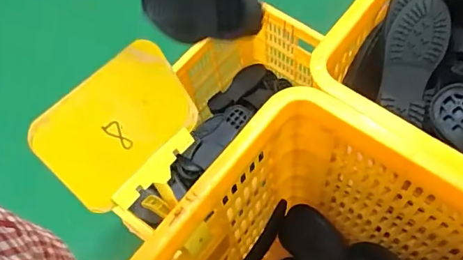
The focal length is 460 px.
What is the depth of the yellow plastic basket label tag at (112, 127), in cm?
40.5
